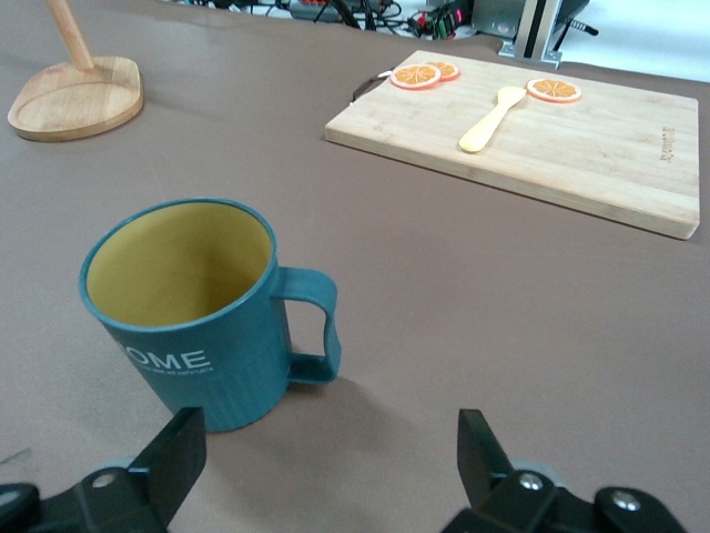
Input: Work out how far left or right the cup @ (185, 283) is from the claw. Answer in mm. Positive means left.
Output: +89
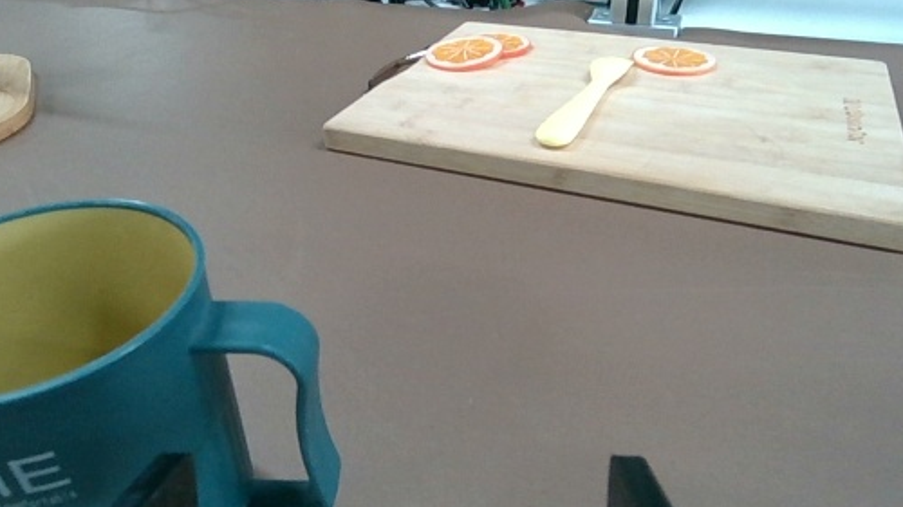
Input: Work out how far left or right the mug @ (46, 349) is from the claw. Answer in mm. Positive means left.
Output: +115
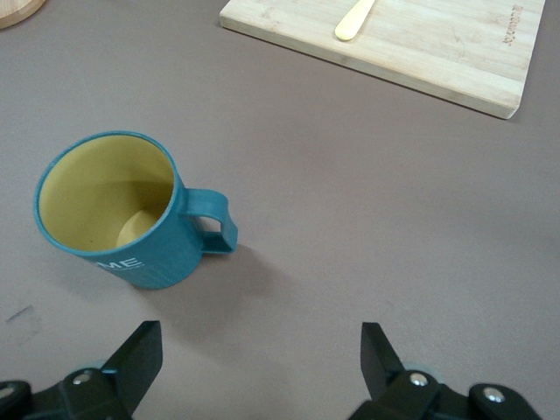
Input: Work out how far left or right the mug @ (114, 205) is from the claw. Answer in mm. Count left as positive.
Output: +122
